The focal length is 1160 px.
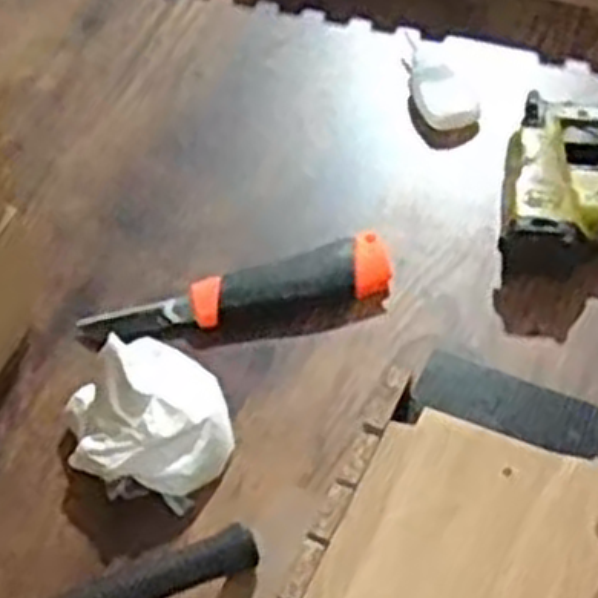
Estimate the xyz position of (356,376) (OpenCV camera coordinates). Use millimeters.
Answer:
(35, 47, 702)

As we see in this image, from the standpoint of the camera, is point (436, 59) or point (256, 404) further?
point (436, 59)

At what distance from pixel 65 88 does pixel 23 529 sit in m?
0.363

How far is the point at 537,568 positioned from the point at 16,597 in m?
0.276

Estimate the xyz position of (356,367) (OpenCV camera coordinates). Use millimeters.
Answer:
(35, 41, 704)

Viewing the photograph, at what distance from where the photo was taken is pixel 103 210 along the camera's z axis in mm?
796

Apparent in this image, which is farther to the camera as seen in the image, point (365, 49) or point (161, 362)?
point (365, 49)

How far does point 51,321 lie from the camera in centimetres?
74.3

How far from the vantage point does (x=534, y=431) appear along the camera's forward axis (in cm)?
65.9

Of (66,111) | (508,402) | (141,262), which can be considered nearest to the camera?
(508,402)

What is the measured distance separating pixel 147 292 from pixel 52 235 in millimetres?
73

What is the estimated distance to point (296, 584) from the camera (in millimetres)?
577

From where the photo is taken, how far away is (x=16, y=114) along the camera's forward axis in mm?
840

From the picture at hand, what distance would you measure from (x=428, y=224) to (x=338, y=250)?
76 mm

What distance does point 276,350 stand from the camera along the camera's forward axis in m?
0.707

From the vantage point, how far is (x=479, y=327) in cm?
72.1

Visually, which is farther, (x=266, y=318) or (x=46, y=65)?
(x=46, y=65)

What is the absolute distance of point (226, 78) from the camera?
86.8 centimetres

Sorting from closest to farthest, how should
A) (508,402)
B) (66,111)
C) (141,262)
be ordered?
(508,402) → (141,262) → (66,111)

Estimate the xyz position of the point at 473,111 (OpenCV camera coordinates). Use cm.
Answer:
(12.3, -13.3, 82.5)

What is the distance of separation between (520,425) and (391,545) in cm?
12.6

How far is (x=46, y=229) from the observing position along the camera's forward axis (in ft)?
2.473

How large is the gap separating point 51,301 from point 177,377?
0.125 metres
